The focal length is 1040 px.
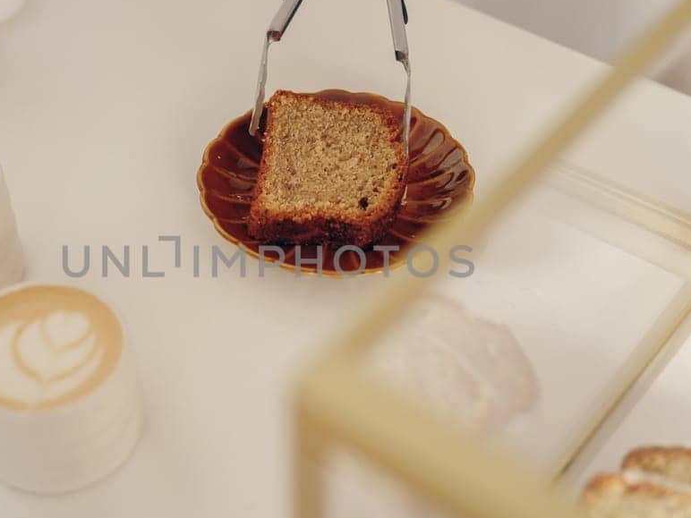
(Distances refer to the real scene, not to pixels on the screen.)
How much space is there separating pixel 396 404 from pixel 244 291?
17.9 inches

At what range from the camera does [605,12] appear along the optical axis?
5.50ft

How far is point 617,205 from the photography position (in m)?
0.47

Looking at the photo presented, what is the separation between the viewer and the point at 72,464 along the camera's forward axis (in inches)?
23.7

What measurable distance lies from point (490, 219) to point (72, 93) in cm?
64

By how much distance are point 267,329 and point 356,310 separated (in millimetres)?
411

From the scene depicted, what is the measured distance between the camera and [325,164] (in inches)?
29.9

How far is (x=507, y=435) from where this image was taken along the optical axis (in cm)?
37

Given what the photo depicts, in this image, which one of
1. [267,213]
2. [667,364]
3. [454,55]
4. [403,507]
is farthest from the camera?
[454,55]

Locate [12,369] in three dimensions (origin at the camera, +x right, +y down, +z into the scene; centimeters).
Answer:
(-19, 6, 58)

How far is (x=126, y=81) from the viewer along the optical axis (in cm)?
91

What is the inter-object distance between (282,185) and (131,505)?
249mm

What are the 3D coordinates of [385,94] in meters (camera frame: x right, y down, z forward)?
(0.03, -0.14, 0.90)

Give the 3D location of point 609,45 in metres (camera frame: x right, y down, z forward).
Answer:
(0.42, -0.34, 1.70)

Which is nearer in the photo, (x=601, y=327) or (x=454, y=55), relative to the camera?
(x=601, y=327)

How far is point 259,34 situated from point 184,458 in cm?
46

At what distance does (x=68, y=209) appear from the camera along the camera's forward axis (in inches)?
31.4

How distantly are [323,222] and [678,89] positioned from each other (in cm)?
30

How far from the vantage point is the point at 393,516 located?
0.34 meters

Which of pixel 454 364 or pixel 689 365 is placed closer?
pixel 454 364

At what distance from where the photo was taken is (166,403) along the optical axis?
0.67m

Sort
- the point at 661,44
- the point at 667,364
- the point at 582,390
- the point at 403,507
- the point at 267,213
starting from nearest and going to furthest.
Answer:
the point at 403,507 < the point at 661,44 < the point at 582,390 < the point at 667,364 < the point at 267,213

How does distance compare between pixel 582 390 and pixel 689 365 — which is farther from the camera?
pixel 689 365
